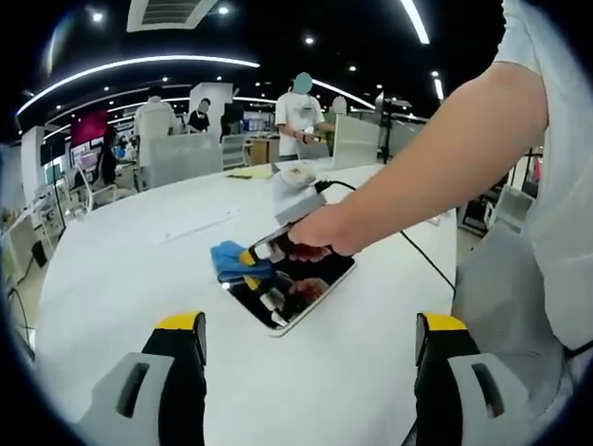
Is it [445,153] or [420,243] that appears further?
[420,243]

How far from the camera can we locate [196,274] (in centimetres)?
33.8

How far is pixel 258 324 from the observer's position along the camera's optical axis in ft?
0.844

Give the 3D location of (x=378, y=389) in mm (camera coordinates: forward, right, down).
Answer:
(163, 95, 198)

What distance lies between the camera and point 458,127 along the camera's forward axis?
11.8 cm

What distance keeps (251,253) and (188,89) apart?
22.007 ft

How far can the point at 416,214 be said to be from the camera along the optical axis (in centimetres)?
17.6

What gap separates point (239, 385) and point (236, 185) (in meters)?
0.800

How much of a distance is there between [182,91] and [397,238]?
6.954 meters

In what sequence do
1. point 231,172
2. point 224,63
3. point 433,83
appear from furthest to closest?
point 224,63
point 433,83
point 231,172

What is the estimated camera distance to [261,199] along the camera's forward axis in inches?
27.62

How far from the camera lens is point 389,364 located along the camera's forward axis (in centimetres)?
19.3

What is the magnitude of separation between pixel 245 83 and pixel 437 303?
21.392ft

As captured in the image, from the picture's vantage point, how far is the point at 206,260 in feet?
1.240

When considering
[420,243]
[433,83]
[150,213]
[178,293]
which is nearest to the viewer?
[178,293]

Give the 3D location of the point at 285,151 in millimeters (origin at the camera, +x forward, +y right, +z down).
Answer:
(1712, -101, -635)

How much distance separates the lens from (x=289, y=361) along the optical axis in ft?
0.679

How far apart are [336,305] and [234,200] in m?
0.526

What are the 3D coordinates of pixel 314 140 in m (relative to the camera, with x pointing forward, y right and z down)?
(1.652, 0.147, -0.716)

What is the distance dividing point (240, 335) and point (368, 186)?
249mm

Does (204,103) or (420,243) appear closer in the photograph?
(420,243)

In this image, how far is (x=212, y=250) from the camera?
1.237 ft

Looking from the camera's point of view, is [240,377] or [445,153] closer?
[445,153]
